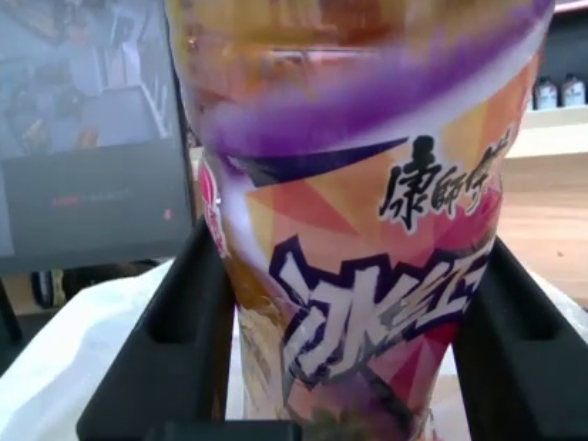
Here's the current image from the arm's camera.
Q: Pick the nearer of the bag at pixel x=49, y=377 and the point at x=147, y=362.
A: the point at x=147, y=362
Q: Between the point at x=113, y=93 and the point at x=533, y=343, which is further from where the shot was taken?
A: the point at x=113, y=93
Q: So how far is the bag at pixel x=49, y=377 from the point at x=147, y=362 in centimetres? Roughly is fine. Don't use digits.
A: ten centimetres
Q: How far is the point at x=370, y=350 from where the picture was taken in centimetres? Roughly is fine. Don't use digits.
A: eight centimetres
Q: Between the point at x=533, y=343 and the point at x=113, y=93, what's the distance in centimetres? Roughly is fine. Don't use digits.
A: thirty-nine centimetres
